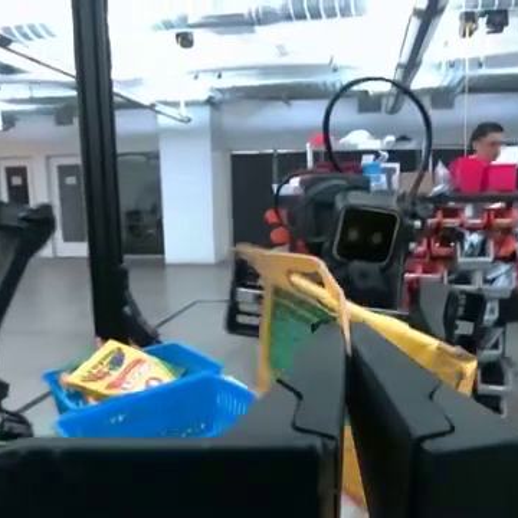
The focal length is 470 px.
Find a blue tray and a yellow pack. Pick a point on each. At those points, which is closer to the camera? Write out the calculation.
Blue tray: at (173, 353), depth: about 54.0 cm
Yellow pack: at (118, 371), depth: about 47.3 cm
Compare the depths: 47.3 < 54.0
Closer: yellow pack
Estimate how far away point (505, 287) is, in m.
2.01
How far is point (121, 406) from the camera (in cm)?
39.8
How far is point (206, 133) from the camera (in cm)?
489.8
